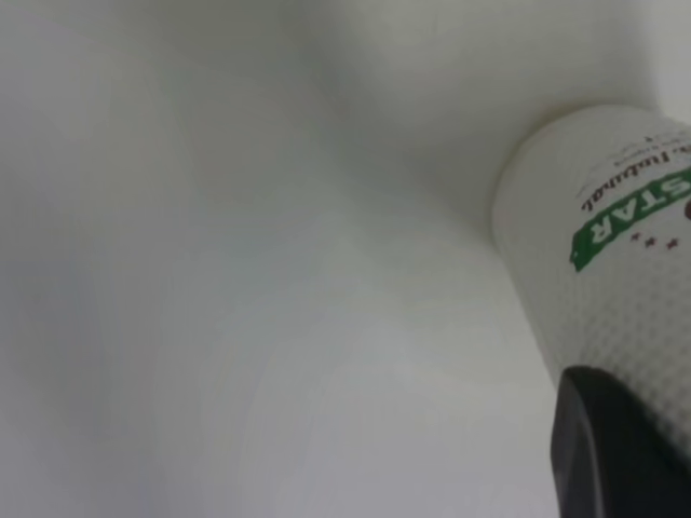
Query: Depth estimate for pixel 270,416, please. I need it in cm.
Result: 23.8 centimetres
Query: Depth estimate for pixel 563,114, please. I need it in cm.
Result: 20.8 centimetres
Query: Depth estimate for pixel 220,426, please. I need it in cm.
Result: 23.6 centimetres
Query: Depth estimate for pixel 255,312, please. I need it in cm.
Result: 22.1 centimetres
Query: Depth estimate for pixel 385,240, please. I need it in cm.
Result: 21.8 centimetres
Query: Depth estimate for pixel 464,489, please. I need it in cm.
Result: 26.6 centimetres
